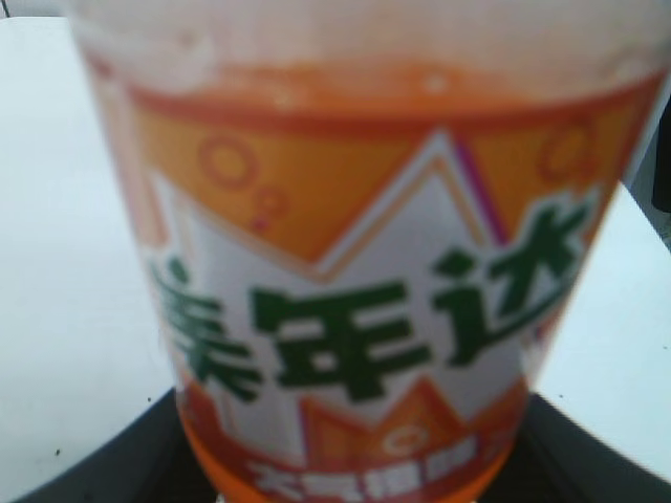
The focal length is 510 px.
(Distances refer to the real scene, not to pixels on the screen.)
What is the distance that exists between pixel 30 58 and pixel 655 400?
0.466m

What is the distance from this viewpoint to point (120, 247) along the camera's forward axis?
0.804 feet

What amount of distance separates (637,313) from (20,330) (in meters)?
0.253

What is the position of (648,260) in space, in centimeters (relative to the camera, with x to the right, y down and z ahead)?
(14.7, 1.2, 24.5)

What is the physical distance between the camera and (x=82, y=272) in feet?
0.762

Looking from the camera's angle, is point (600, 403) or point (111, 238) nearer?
point (600, 403)

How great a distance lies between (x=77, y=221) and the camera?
10.21 inches

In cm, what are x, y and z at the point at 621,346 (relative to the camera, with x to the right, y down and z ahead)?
(11.4, 4.4, 20.7)

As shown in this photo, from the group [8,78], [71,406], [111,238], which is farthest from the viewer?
[8,78]

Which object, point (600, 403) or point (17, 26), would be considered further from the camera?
point (17, 26)

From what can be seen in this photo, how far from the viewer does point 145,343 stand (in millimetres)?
203

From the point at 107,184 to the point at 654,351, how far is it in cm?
27.2

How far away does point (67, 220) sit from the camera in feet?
0.853

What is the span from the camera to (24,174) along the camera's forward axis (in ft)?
0.953

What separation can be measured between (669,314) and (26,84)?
0.421m

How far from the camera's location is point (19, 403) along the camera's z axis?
183mm

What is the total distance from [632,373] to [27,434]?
0.217 metres

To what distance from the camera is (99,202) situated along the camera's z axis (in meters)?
0.271

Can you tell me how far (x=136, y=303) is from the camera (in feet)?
0.719

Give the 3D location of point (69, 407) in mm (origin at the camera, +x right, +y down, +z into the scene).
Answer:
(-93, 60, 182)

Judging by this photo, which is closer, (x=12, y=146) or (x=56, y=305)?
(x=56, y=305)

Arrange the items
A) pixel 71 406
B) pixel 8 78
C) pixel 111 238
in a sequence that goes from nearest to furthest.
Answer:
pixel 71 406
pixel 111 238
pixel 8 78
